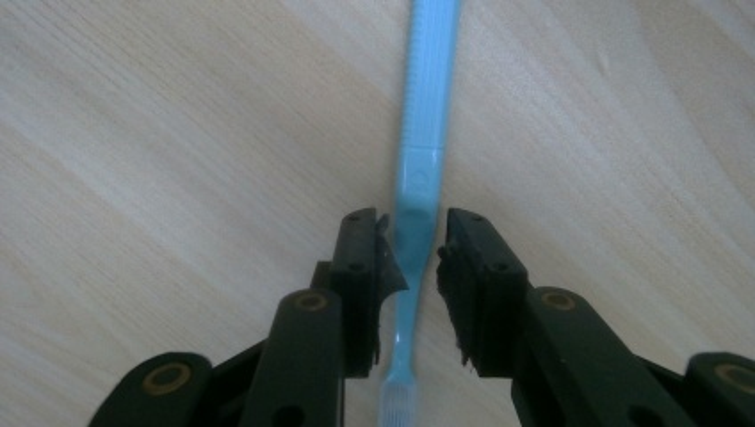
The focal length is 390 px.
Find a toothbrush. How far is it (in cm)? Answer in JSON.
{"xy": [415, 248], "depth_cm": 9.6}
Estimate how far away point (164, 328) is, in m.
0.135
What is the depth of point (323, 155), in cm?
11.8
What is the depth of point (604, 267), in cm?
12.2
